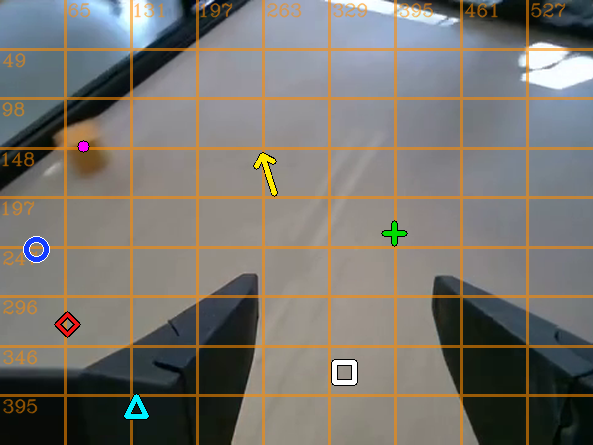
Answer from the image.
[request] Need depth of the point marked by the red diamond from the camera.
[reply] 28.8 centimeters
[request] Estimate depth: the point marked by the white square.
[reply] 26.6 centimeters
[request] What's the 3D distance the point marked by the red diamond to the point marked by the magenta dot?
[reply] 15.9 centimeters
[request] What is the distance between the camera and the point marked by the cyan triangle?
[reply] 4.6 centimeters
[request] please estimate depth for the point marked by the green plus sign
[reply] 33.6 centimeters
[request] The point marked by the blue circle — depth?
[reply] 32.8 centimeters
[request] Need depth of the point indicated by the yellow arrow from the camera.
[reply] 39.4 centimeters
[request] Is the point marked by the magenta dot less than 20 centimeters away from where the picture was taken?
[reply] no
